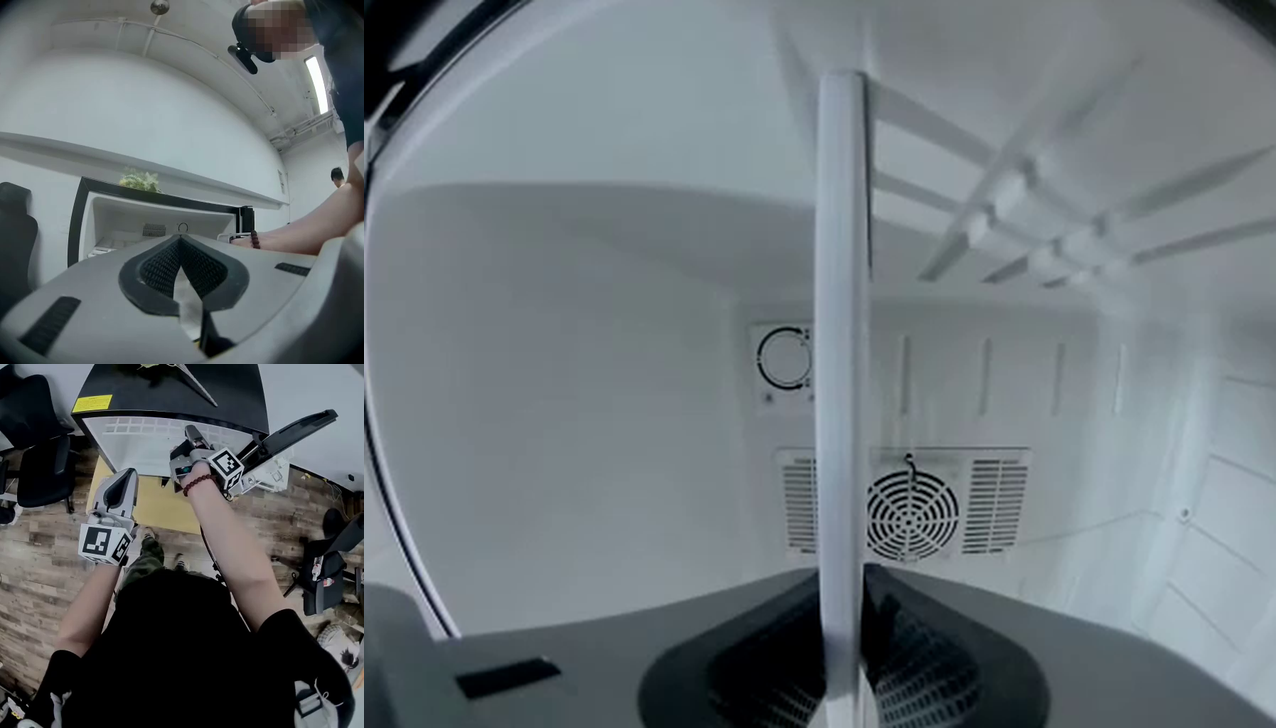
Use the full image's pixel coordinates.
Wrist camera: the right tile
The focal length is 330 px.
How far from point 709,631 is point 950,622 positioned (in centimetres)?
5.5

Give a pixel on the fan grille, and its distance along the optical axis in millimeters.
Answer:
(909, 510), 220 millimeters

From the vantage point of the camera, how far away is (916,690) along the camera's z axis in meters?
0.055

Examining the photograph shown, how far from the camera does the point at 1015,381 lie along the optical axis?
21.0 cm

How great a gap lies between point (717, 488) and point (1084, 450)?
29.2cm

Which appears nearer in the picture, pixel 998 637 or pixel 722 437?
pixel 998 637

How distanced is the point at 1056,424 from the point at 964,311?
0.370 ft

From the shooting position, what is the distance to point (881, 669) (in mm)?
69

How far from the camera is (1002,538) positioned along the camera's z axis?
0.702ft

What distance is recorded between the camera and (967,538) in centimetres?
21.7

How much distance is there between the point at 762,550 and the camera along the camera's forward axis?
0.803ft

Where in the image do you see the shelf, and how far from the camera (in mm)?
(843, 364), 71 mm

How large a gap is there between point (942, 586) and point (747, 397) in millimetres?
190

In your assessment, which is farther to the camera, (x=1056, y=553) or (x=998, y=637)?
(x=1056, y=553)

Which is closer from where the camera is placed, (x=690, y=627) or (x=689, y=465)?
(x=690, y=627)

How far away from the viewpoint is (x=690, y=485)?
23.0cm

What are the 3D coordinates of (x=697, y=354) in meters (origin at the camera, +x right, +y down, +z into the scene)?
(-0.086, -0.007, 0.227)

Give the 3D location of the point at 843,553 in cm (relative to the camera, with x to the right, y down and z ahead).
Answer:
(0.5, 4.6, 7.0)

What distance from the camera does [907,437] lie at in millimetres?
220
